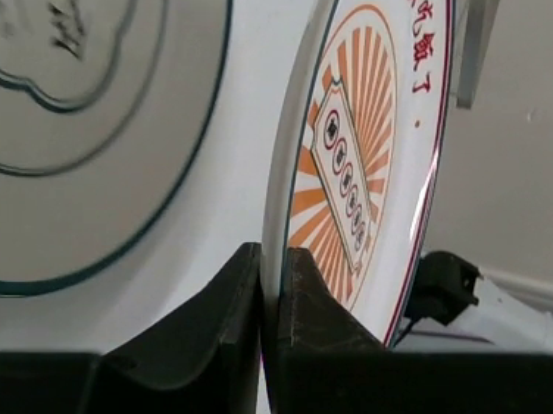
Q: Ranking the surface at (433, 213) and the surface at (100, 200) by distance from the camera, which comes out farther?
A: The surface at (433, 213)
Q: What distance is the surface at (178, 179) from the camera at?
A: Approximately 29.1 cm
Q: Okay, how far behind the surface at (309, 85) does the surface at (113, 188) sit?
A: Approximately 12.4 cm
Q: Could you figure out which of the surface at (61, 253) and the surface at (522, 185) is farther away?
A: The surface at (522, 185)
